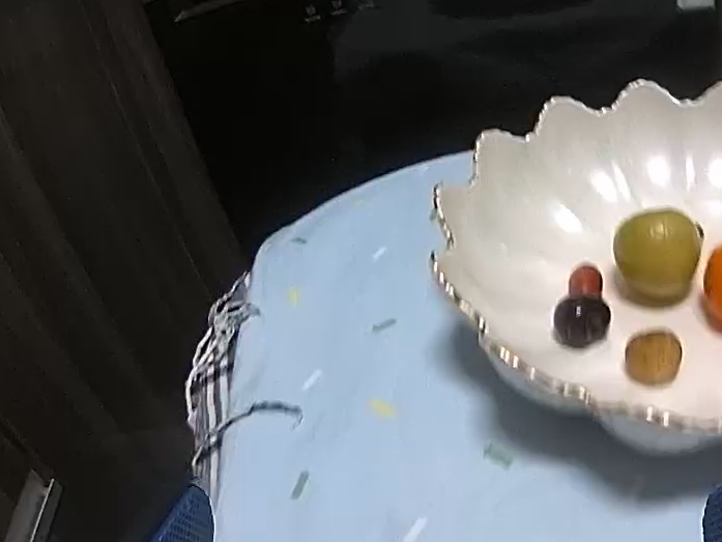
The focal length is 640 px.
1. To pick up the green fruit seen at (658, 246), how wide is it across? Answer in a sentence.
For the green fruit seen at (658, 246), the width is 0.045 meters.
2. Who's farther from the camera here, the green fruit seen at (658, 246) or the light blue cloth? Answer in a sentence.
As for the green fruit seen at (658, 246) and the light blue cloth, the farther away is the green fruit.
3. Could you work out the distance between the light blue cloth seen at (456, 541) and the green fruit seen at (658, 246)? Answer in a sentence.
The direct distance between the light blue cloth seen at (456, 541) and the green fruit seen at (658, 246) works out to 0.171 meters.
